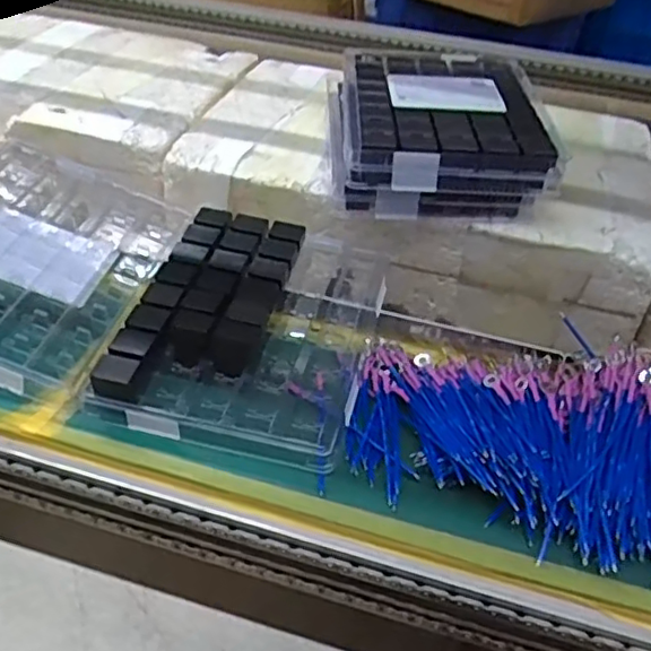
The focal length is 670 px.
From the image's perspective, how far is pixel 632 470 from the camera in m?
0.42

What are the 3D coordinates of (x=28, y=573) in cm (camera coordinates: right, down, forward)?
(-21.1, 17.6, 47.8)

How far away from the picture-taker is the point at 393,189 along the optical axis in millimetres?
542

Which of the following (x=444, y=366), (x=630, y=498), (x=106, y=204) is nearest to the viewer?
(x=630, y=498)

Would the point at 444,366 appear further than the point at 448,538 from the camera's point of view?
Yes

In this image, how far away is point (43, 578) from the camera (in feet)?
1.57

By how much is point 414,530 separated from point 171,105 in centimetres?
52.8

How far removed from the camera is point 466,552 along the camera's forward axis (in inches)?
15.23

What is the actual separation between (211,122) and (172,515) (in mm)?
435

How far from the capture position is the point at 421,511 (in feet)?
1.36

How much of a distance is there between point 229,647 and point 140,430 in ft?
0.52

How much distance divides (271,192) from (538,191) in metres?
0.23

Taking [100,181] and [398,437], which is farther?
[100,181]

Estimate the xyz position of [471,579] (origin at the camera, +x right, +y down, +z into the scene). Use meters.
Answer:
(0.083, 0.143, 0.379)

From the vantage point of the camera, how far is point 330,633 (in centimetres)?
45.6

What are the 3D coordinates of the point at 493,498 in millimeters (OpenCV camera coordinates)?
(101, 104, 405)

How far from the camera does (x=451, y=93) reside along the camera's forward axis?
1.972 ft

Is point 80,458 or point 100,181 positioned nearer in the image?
point 80,458

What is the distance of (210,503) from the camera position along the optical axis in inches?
16.05

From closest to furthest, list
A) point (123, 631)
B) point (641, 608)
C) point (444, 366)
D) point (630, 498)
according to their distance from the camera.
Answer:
point (641, 608) → point (630, 498) → point (123, 631) → point (444, 366)

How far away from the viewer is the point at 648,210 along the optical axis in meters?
0.61

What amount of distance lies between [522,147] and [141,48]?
530 millimetres

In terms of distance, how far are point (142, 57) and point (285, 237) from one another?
408 millimetres
